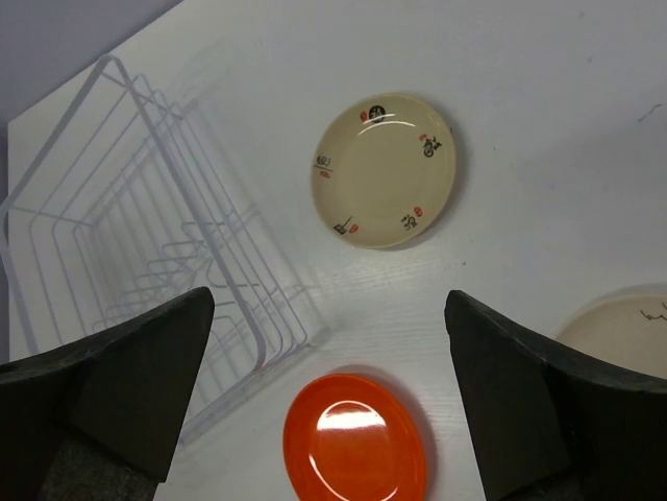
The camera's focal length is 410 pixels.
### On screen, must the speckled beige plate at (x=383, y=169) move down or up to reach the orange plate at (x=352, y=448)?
Down.

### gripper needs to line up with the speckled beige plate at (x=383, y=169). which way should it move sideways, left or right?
Right.

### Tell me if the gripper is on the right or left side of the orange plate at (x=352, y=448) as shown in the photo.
Left.

